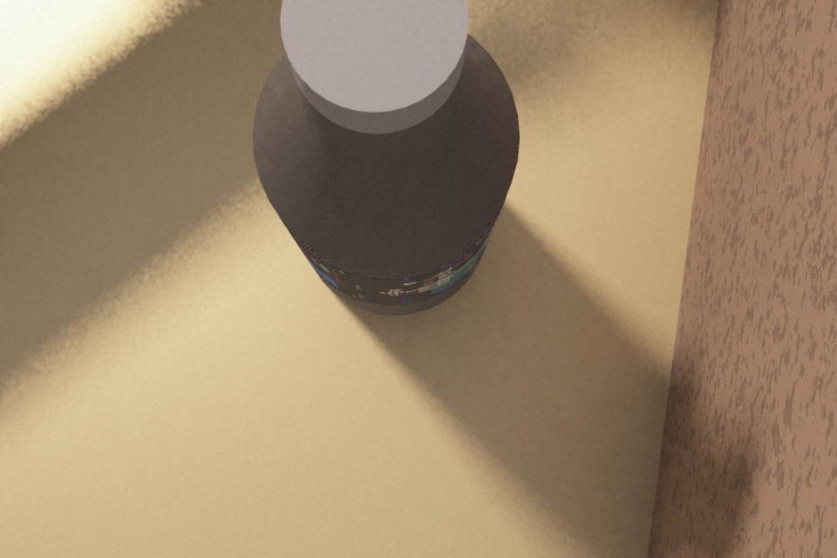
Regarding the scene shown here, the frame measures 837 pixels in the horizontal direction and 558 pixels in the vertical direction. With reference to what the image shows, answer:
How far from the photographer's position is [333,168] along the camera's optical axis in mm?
282

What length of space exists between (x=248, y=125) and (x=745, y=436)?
20.0cm

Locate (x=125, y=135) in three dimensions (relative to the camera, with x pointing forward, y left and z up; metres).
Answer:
(0.459, 0.095, 0.046)

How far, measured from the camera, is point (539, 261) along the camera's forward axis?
45.5 cm

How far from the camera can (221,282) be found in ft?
1.491

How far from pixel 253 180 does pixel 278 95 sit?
160 mm

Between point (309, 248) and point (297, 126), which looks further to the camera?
point (309, 248)

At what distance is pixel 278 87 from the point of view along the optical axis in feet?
0.992

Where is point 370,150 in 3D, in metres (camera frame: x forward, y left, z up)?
(0.258, 0.009, 0.023)

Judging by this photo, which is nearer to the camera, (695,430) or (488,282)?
(695,430)

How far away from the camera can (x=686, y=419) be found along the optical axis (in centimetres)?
41.4

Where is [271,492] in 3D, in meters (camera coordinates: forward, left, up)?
(0.448, 0.046, -0.067)

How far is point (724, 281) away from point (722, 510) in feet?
0.226

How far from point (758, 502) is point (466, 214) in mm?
92

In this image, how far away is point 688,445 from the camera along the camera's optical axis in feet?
1.333

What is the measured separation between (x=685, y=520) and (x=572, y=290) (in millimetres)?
91

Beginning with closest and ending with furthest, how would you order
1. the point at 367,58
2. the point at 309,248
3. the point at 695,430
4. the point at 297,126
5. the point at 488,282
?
the point at 367,58 → the point at 297,126 → the point at 309,248 → the point at 695,430 → the point at 488,282

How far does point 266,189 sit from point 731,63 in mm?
173

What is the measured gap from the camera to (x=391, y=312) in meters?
0.441

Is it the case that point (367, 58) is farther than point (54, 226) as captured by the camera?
No

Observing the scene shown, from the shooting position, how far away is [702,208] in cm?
43.9

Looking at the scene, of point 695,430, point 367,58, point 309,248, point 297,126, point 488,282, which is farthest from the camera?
point 488,282

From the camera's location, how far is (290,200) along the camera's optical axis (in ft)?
1.006
